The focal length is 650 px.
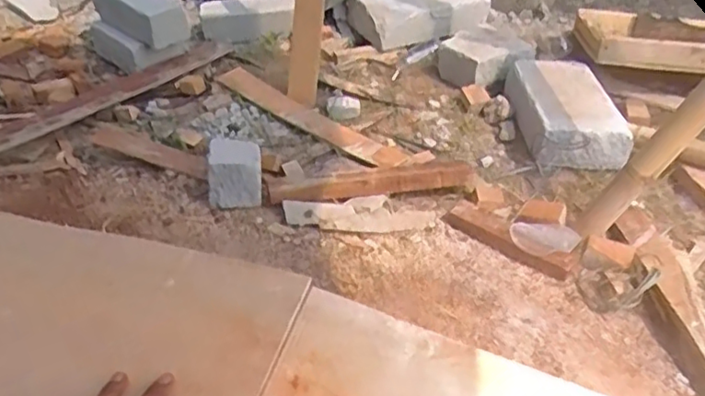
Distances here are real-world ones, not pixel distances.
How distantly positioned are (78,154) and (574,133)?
103.8 cm

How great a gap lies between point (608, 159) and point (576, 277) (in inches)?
14.90

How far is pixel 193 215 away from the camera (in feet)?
3.912

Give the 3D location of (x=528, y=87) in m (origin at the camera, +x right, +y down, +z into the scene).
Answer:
(0.416, -0.260, 1.532)

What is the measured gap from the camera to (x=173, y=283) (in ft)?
2.130

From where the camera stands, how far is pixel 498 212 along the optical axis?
1.265 meters

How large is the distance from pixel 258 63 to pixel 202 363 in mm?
1326

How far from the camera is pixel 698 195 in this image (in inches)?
53.98

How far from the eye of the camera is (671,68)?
63.00 inches

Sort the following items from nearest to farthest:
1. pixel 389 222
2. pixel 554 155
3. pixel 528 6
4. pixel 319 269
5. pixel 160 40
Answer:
pixel 319 269, pixel 389 222, pixel 554 155, pixel 160 40, pixel 528 6

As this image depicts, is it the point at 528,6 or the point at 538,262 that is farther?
the point at 528,6

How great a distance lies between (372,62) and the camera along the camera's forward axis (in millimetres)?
1740

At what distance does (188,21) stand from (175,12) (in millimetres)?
107

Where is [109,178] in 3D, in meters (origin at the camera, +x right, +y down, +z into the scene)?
(-0.487, -0.040, 1.297)

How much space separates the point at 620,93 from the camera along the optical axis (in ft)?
5.570

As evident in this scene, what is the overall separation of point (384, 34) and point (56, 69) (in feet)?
2.801

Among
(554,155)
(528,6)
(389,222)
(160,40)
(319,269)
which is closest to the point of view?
(319,269)

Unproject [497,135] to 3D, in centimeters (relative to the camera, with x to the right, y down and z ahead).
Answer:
(34.0, -14.6, 152.4)

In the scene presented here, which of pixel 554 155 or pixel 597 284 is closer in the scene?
pixel 597 284

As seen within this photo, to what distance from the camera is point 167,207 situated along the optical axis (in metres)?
1.217

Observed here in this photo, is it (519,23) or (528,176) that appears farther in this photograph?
(519,23)

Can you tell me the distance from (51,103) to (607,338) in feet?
4.235

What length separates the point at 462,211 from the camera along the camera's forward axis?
124.7cm
